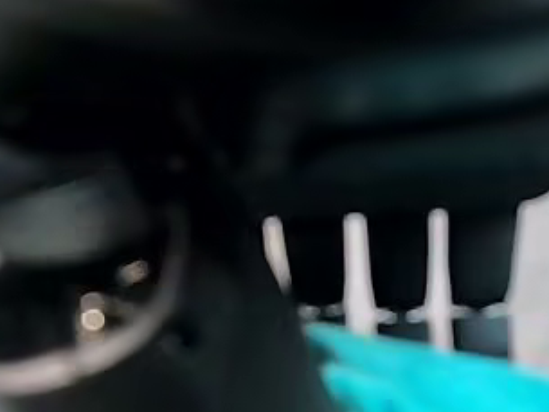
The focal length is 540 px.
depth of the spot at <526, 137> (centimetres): 6.5
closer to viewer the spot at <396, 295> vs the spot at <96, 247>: spot at <96, 247>
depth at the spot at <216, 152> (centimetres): 7.3
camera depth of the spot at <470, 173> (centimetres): 7.3
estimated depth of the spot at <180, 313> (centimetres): 6.5
